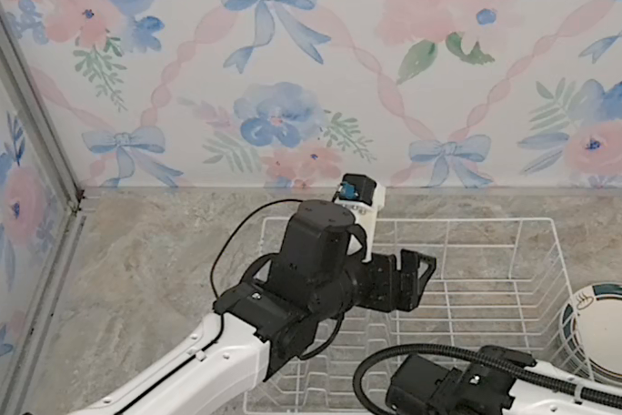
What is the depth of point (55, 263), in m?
1.19
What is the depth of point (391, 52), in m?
1.05
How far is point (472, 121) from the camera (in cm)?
115.7
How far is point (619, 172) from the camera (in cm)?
124.3
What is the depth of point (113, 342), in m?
1.03
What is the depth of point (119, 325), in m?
1.05
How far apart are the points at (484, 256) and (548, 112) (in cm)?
26.4
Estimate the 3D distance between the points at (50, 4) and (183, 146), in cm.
30.1
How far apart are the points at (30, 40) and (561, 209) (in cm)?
91.0
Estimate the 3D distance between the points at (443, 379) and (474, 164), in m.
0.64
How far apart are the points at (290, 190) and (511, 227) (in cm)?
40.5
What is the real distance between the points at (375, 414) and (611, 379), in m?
0.39
